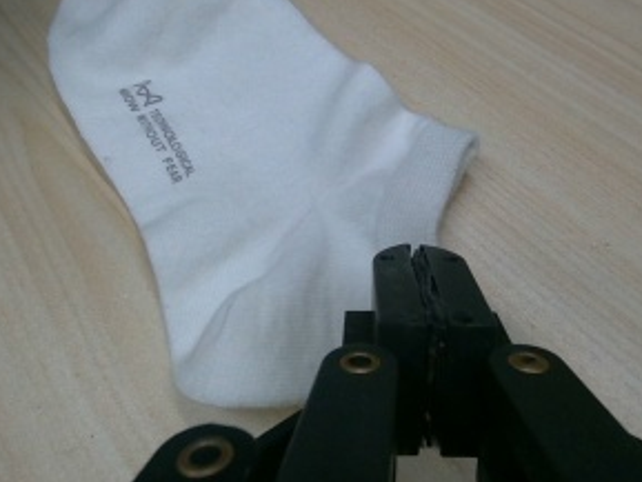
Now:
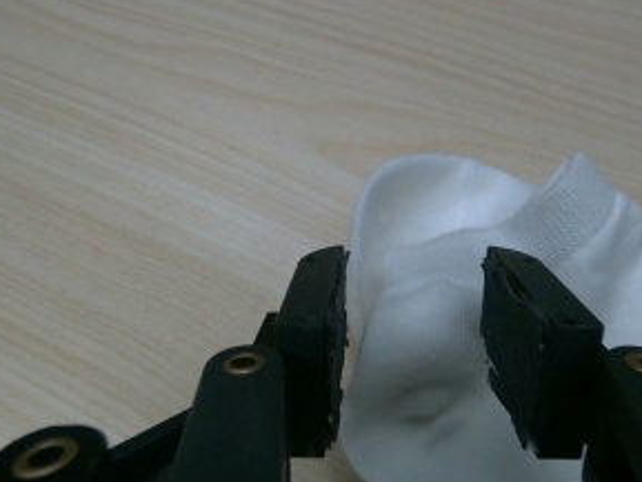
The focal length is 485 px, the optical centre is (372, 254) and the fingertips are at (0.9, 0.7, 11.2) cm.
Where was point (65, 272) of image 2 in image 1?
[606, 222]
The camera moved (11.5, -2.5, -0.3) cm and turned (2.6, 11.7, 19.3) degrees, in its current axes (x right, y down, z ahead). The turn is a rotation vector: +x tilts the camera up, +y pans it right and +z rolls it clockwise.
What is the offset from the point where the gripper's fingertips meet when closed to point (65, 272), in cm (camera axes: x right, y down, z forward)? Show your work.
Same point in image 1: (606, 222)
Lens distortion: small
With the camera's turn undone = (606, 222) rotated by (-2.6, -11.7, -19.3) degrees = (476, 191)
Parallax in x = 476 − 65 = 411 px
Pixels from centre = 476 − 372 = 104 px
Depth = (focal length × move right − pixels from centre × move ahead) ÷ parallax = (485 × 11.5 − 104 × (-0.3)) ÷ 411 = (5577.5 − (-31.2)) ÷ 411 = 5608.7 ÷ 411 = 13.6 cm
Right of the camera = (x − centre x) × depth ÷ focal length = (65 − 372) × 13.6 ÷ 485 = -8.6 cm
Down from the camera = (y − centre y) × depth ÷ focal length = (272 − 254) × 13.6 ÷ 485 = 0.5 cm
Offset = (right, down, depth) − fingertips = (-8.6, 0.5, 13.6) − (0.9, 0.7, 11.2) = (-9.5, -0.2, 2.4) cm
Is that point where the fingertips would close? no
